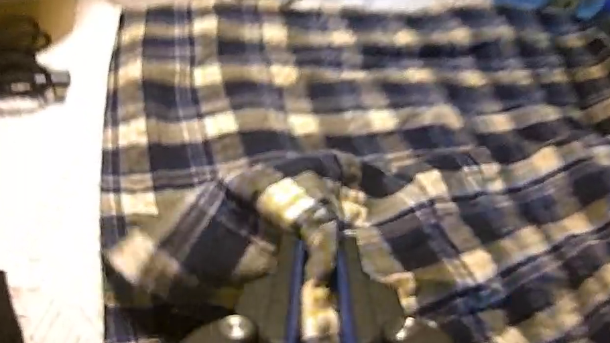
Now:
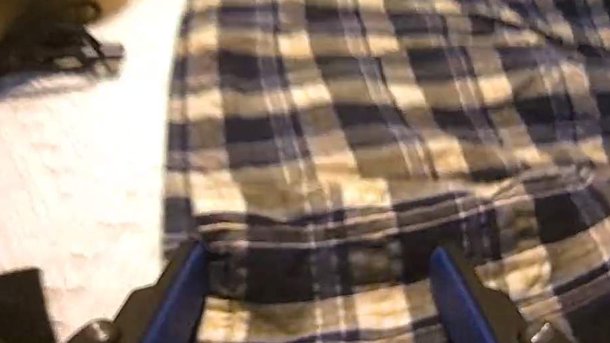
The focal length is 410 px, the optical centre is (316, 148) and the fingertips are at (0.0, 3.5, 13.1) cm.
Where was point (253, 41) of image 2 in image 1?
[172, 73]
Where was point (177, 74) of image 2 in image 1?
[109, 106]
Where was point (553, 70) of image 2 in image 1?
[440, 102]
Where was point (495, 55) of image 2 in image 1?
[382, 89]
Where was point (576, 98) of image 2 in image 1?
[459, 129]
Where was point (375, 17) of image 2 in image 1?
[278, 50]
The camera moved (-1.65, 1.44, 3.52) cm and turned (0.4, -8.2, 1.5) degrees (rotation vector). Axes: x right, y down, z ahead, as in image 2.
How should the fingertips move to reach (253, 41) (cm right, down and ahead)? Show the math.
Same point in image 1: (172, 73)
Lens distortion: small
Without the rotation = (172, 73) rotated by (-0.4, 8.2, -1.5) degrees = (234, 82)
Shift in y = 82 - 41 = 41 px
Pixels from centre = 82 - 148 = -66 px
Depth = (focal length · move down - pixels from centre · move ahead) / shift = (410 · 1.44 - (-66) · 3.52) / 41 = (590.4 - (-232.32)) / 41 = 822.72 / 41 = 20.1 cm
Right of the camera ≈ -3.2 cm
Down from the camera ≈ -5.4 cm
From the fingertips = (right, down, depth) - fingertips = (-3.2, -5.4, 20.1) - (0.0, 3.5, 13.1) = (-3.2, -8.9, 7.0) cm
Would the fingertips close on that exact spot? no
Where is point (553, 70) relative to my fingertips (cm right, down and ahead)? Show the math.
Same point in image 1: (440, 102)
Lens distortion: too large to triangulate
Depth by eye ≈ 19.1 cm
Right of the camera ≈ 12.7 cm
Down from the camera ≈ -4.2 cm
From the fingertips = (right, down, depth) - fingertips = (12.7, -4.2, 19.1) - (0.0, 3.5, 13.1) = (12.7, -7.7, 6.0) cm
Would the fingertips close on that exact spot? no
